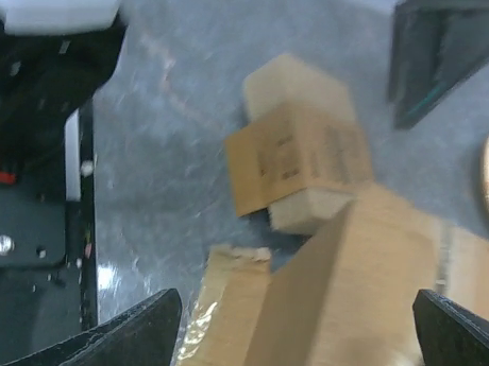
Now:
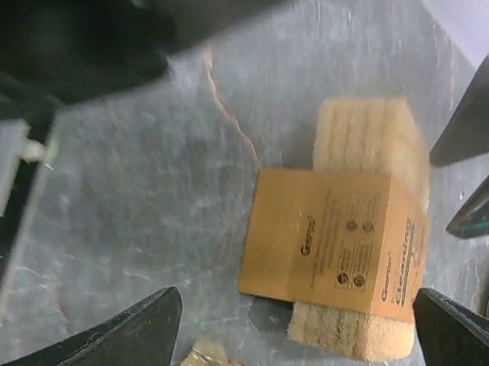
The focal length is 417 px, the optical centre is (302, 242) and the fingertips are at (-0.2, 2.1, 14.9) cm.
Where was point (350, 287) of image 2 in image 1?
[291, 178]
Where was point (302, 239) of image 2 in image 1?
[259, 166]
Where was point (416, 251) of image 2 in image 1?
[348, 148]
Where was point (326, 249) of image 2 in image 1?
[273, 164]
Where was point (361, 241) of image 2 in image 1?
[288, 148]
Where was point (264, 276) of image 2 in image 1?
[248, 199]
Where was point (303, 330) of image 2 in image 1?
[277, 219]
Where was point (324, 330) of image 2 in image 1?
[287, 212]
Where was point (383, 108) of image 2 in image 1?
[273, 65]
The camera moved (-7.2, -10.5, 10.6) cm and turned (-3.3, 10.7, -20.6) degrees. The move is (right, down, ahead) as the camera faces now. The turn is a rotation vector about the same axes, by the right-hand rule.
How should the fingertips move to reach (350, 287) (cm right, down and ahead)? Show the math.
Match in image 1: (291, 178)
Lens distortion: small
Corrected for the turn = (291, 178) rotated by (3.3, -10.7, 20.6) degrees = (241, 138)
Shift in y = 138 - 287 = -149 px
Pixels from centre = 138 - 242 = -104 px
Depth = (focal length * move down - pixels from centre * move ahead) / shift = (417 * (-10.5) - (-104) * 10.6) / (-149) = (-4378.5 - (-1102.4)) / (-149) = -3276.1 / (-149) = 22.0 cm
Right of the camera = (x - centre x) * depth / focal length = (350 - 302) * 22.0 / 417 = 2.5 cm
Down from the camera = (y - centre y) * depth / focal length = (287 - 242) * 22.0 / 417 = 2.4 cm
From the fingertips = (right, down, depth) - fingertips = (2.5, 2.4, 22.0) - (-0.2, 2.1, 14.9) = (2.7, 0.3, 7.1) cm
Between the fingers? no
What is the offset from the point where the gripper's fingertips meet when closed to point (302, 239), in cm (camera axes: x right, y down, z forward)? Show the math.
Match in image 1: (259, 166)
Lens distortion: small
Corrected for the turn = (259, 166) rotated by (3.3, -10.7, 20.6) degrees = (214, 114)
Shift in y = 114 - 239 = -125 px
Pixels from centre = 114 - 242 = -128 px
Depth = (focal length * move down - pixels from centre * move ahead) / shift = (417 * (-10.5) - (-128) * 10.6) / (-125) = (-4378.5 - (-1356.8)) / (-125) = -3021.7 / (-125) = 24.2 cm
Right of the camera = (x - centre x) * depth / focal length = (302 - 302) * 24.2 / 417 = 0.0 cm
Down from the camera = (y - centre y) * depth / focal length = (239 - 242) * 24.2 / 417 = -0.2 cm
From the fingertips = (right, down, depth) - fingertips = (0.0, -0.2, 24.2) - (-0.2, 2.1, 14.9) = (0.2, -2.3, 9.3) cm
Between the fingers? no
